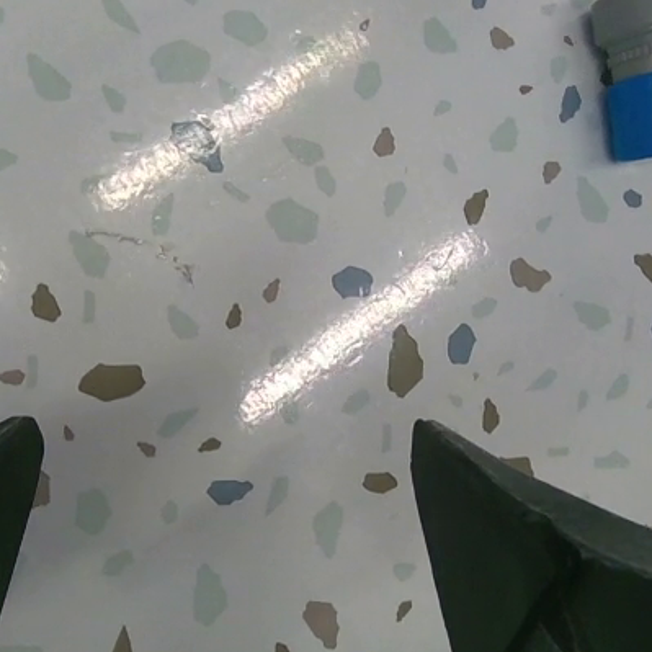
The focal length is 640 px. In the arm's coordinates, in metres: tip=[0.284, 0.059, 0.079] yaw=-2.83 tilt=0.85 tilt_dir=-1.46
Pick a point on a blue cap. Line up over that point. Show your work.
Blue cap: pixel (649, 103)
Going straight down, the gripper lands at: (184, 396)
Gap right in the image ~ 0.175 m
Gap up in the image ~ 0.110 m
Image right, in the arm's axes = (cos(yaw), sin(yaw)) = (cos(-2.83), sin(-2.83)) = (-0.952, -0.307)
Image up, in the arm's axes = (-sin(yaw), cos(yaw)) = (0.307, -0.952)
Move = gap right * image right + gap up * image up = 0.175 * (-0.952, -0.307) + 0.110 * (0.307, -0.952) = (-0.133, -0.158) m
Goal = tip + move = (0.284, 0.059) + (-0.133, -0.158) = (0.151, -0.099) m
Length of the move = sqrt((-0.133)**2 + (-0.158)**2) = 0.207 m
Lined up already (within 0.02 m)? 0.207 >= 0.02, so no
